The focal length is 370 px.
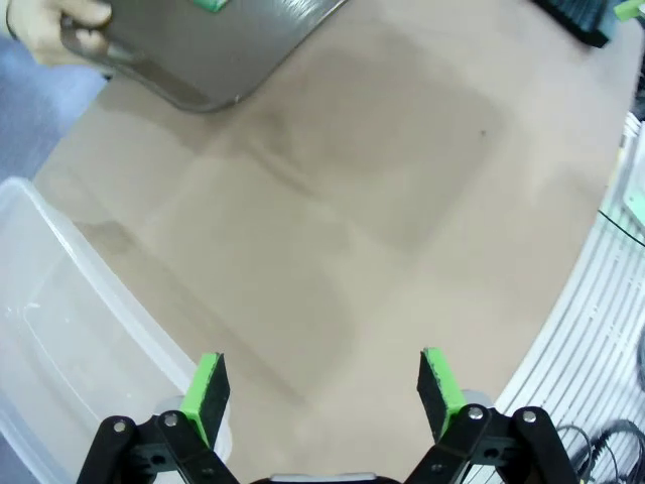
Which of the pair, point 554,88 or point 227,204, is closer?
point 227,204

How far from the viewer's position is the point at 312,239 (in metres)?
0.352

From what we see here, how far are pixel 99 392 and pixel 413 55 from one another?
526 millimetres

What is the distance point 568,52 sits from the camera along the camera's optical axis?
40.0cm

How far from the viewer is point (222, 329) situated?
338 mm

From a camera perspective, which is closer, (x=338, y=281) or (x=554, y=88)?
(x=338, y=281)

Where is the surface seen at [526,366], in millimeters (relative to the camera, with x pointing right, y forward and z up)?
(306, 468, -181)

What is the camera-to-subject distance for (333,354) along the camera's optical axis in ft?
1.110

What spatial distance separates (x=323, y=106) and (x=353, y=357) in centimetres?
26.0

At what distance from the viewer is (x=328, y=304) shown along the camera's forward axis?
1.130ft

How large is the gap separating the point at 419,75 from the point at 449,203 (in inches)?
6.14

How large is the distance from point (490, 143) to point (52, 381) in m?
0.577

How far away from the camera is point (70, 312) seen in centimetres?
33.1

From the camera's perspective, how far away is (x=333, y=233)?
1.159ft

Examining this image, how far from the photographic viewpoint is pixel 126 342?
330 millimetres

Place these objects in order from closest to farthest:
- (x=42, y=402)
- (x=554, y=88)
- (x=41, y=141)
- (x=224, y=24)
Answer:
(x=224, y=24) < (x=42, y=402) < (x=554, y=88) < (x=41, y=141)

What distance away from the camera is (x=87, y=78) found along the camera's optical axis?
4.308 feet

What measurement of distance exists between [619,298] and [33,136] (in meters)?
2.144

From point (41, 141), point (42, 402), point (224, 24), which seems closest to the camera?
point (224, 24)

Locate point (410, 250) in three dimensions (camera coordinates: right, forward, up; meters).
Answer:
(0.087, 0.353, -0.004)

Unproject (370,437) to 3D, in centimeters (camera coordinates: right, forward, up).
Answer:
(4.7, 32.8, -19.1)

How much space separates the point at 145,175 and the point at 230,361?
21.4 centimetres
